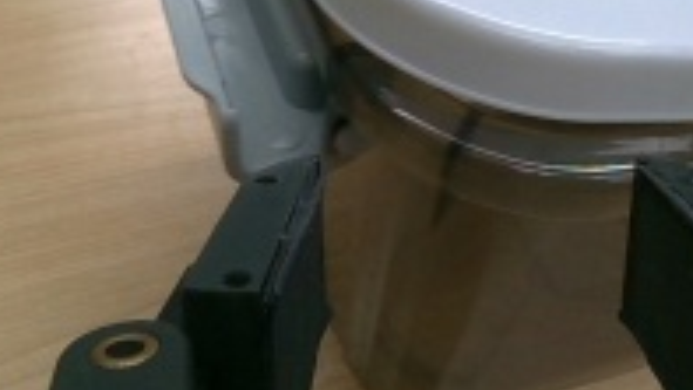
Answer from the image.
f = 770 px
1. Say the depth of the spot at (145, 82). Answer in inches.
12
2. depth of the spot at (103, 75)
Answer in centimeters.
30
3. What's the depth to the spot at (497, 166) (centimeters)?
12
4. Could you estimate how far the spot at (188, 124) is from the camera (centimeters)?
29
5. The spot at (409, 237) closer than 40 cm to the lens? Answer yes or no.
yes
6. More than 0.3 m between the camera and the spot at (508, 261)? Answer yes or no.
no
